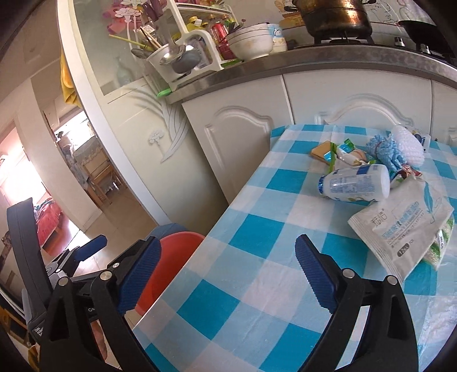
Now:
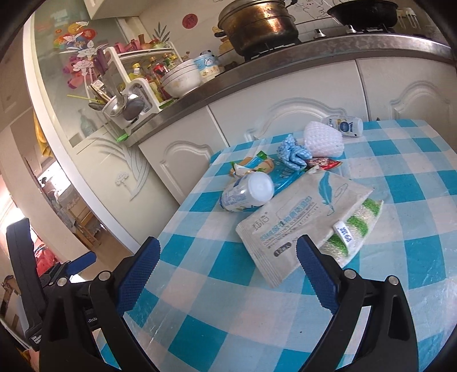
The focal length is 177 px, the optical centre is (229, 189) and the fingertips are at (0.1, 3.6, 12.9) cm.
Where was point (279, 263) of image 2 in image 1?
[401, 264]
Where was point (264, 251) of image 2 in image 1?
[387, 250]
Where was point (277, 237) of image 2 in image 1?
[397, 237]
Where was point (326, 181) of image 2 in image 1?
[428, 191]
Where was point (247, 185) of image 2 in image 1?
[379, 178]
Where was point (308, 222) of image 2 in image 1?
[418, 226]
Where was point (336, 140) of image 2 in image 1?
[420, 152]
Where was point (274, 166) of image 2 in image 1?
[367, 159]
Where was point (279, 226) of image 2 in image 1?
[397, 226]
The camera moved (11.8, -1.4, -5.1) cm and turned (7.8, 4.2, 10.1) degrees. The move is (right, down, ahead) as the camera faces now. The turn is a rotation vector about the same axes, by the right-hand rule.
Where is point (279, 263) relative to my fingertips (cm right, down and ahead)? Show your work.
Match in image 1: (401, 264)
Lens distortion: too large to triangulate
Depth ≈ 14.4 cm
Right of the camera ≈ 4.5 cm
Down from the camera ≈ 6.6 cm
From the fingertips = (right, down, depth) − fingertips = (4.5, 6.6, 14.4) − (0.1, 3.6, 12.9) = (4.4, 3.0, 1.5) cm
If I closed now, would that point be between the fingertips? no
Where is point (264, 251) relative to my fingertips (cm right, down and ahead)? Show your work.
Match in image 1: (387, 250)
Lens distortion: too large to triangulate
Depth ≈ 16.4 cm
Right of the camera ≈ 3.4 cm
Down from the camera ≈ 6.1 cm
From the fingertips = (right, down, depth) − fingertips = (3.4, 6.1, 16.4) − (0.1, 3.6, 12.9) = (3.3, 2.5, 3.5) cm
If I closed now, would that point be between the fingertips? no
